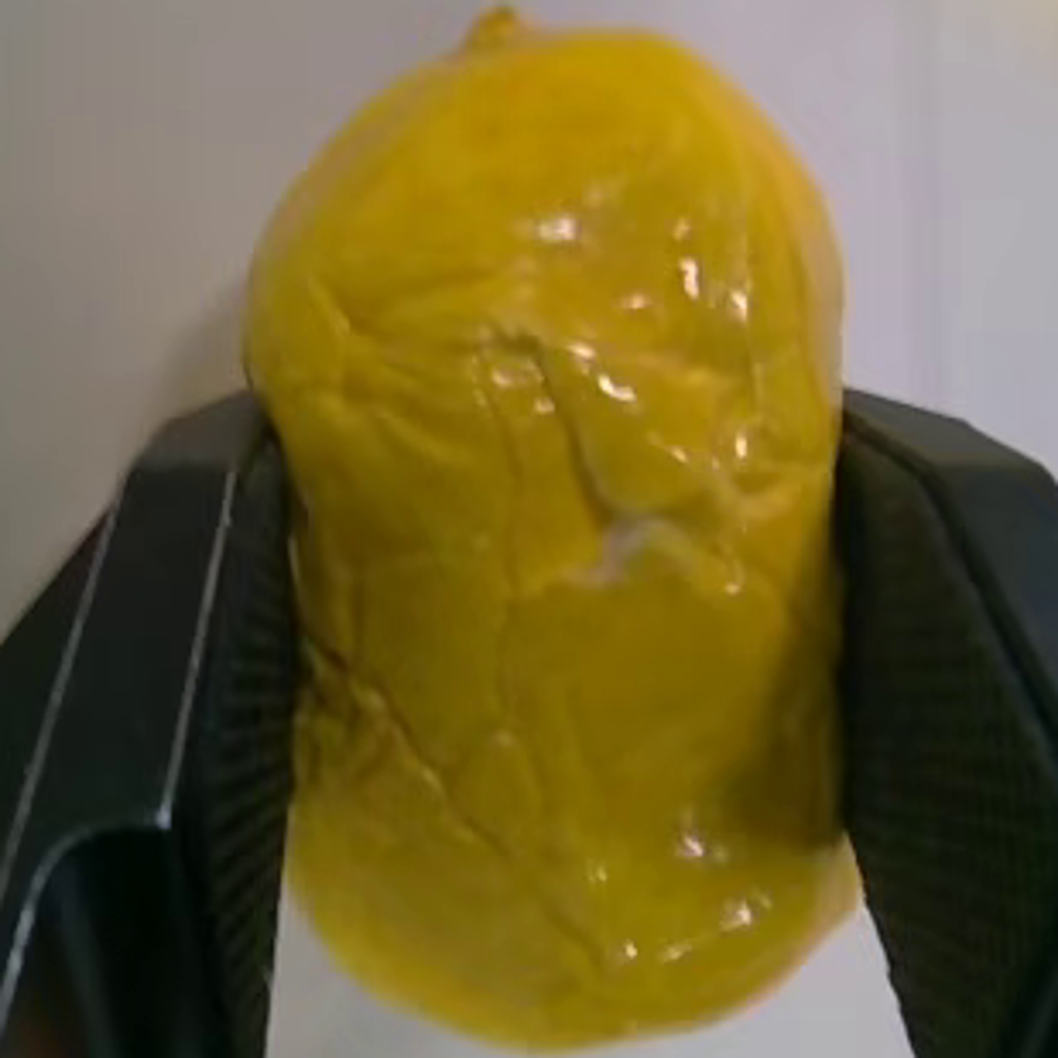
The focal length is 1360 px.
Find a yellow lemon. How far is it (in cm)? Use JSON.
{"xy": [542, 330], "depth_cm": 7.5}
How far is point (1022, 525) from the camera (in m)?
0.07
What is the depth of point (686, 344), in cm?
7.7
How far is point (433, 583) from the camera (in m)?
0.08
